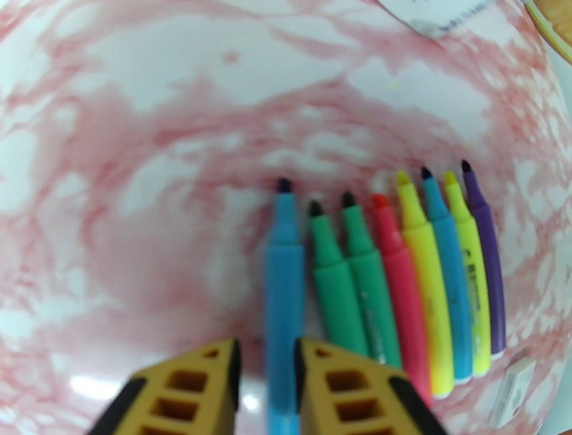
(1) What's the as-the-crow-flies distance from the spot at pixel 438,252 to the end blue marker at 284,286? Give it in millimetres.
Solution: roughly 71 mm
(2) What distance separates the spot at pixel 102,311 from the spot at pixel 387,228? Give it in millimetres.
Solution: roughly 126 mm
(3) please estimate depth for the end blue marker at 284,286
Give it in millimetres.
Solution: roughly 106 mm
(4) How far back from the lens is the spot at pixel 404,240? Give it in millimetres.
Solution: roughly 117 mm
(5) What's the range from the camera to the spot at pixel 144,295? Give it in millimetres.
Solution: roughly 110 mm
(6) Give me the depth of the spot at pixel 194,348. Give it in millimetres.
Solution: roughly 110 mm
